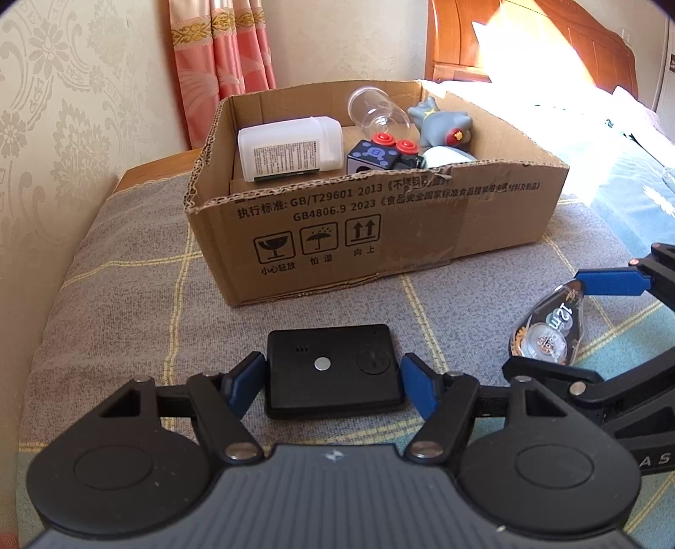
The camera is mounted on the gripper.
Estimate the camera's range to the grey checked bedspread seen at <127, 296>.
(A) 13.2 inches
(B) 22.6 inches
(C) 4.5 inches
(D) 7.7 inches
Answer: D
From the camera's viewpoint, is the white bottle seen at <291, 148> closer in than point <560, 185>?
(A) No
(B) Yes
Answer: A
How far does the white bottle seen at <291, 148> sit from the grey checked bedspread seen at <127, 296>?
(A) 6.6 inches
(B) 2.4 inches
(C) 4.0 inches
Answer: A
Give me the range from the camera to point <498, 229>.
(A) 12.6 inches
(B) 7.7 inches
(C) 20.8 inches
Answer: B
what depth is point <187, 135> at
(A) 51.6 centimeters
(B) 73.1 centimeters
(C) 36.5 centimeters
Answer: B
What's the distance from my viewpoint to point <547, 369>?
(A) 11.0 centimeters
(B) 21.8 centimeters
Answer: A
